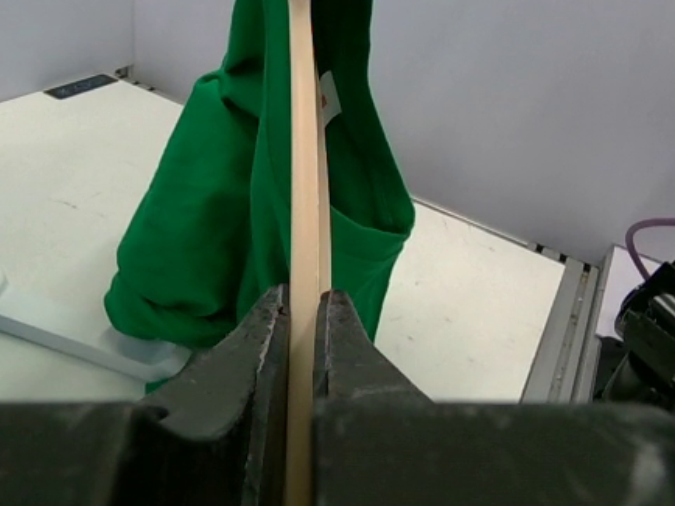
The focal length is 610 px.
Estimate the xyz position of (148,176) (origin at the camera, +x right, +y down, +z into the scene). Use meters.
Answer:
(-0.214, -0.086, 0.686)

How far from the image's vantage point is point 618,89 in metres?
0.667

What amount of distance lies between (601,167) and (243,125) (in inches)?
20.19

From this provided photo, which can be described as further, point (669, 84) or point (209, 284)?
point (669, 84)

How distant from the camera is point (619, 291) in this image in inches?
26.62

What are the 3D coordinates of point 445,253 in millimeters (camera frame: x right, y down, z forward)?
(120, 0, 682)

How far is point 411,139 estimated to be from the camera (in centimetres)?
79.9

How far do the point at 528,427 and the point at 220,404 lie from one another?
2.12 inches

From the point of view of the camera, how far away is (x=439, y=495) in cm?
3.2

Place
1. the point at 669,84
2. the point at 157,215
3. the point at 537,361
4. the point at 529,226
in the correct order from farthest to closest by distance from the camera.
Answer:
the point at 529,226
the point at 669,84
the point at 537,361
the point at 157,215

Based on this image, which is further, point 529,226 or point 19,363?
point 529,226

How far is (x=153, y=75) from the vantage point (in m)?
0.941

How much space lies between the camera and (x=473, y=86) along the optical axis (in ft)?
2.407

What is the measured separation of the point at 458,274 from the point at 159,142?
39.9 centimetres

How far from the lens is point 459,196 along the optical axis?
805mm

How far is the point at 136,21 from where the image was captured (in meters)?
0.910

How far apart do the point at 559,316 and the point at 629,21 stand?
0.318 m

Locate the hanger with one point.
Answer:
(302, 136)
